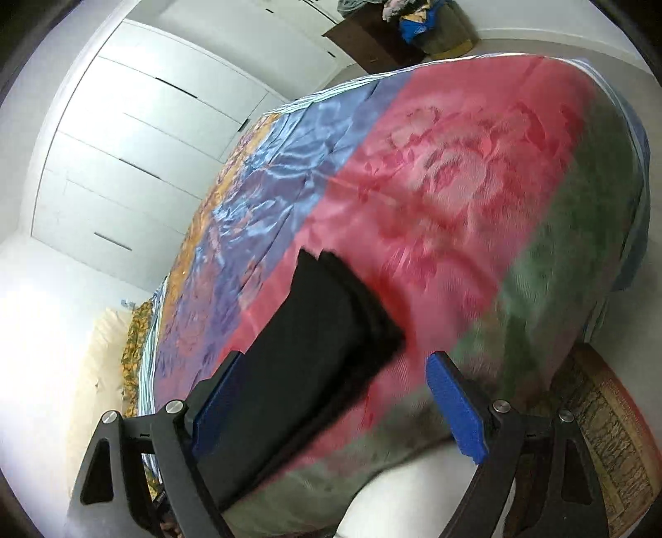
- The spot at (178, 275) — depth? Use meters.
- 1.106 meters
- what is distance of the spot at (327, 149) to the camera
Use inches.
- 12.1 inches
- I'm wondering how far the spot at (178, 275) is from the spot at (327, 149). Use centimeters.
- 111.8 centimeters
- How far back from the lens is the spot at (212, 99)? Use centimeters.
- 155.7 centimeters
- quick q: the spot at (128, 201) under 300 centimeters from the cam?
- yes
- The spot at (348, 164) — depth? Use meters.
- 0.253 meters
